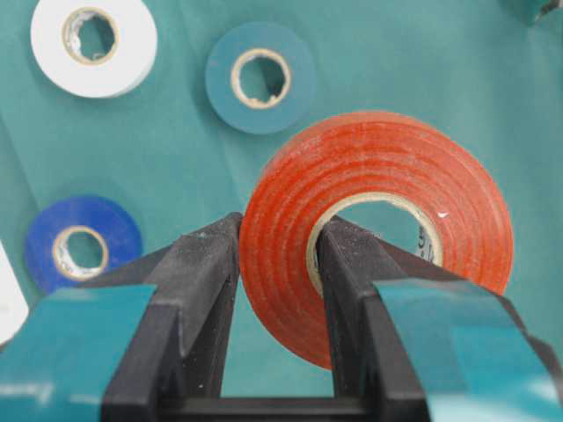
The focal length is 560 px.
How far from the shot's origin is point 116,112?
38.4cm

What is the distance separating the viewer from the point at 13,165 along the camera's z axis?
389 millimetres

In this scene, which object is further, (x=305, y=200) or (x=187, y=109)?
(x=187, y=109)

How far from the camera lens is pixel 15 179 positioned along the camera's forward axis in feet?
1.282

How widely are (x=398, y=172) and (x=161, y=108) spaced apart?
0.271m

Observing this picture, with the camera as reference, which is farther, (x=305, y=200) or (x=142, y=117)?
(x=142, y=117)

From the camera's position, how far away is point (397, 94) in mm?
381

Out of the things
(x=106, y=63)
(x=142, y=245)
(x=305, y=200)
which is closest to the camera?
(x=305, y=200)

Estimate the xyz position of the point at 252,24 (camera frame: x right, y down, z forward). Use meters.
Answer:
(-0.014, -0.117, 0.358)

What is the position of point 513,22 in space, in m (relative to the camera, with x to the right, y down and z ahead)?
(0.160, -0.124, 0.373)

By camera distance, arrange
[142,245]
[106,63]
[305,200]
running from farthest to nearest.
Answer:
[142,245] > [106,63] > [305,200]

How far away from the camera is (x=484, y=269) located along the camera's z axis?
5.92 inches

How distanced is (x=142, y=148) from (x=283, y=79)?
0.354ft

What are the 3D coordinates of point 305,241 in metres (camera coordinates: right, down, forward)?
(0.008, 0.009, 0.149)

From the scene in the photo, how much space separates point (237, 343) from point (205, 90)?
0.182m

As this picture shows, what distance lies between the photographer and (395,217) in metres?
0.392

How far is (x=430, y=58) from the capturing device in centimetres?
37.7

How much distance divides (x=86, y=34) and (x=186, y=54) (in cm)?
6.9

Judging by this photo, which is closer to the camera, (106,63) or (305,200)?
(305,200)

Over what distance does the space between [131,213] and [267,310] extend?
26.0 cm

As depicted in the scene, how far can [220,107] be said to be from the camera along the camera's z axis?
0.366 m

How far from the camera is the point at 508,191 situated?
15.34 inches

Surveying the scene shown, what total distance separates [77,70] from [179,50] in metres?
0.067
